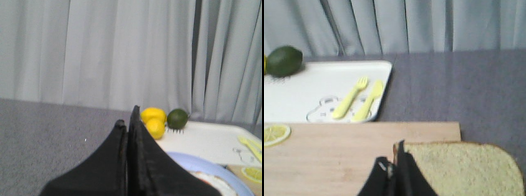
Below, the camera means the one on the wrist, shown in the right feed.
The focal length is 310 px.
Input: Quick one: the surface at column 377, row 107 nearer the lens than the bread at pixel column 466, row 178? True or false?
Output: false
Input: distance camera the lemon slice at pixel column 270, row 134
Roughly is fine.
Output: 47 centimeters
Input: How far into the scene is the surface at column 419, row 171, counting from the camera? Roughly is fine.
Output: 10 centimeters
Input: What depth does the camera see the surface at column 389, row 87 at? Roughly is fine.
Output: 62 centimeters
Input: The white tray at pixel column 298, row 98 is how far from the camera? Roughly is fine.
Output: 60 centimeters
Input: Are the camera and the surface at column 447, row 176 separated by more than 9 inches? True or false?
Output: true
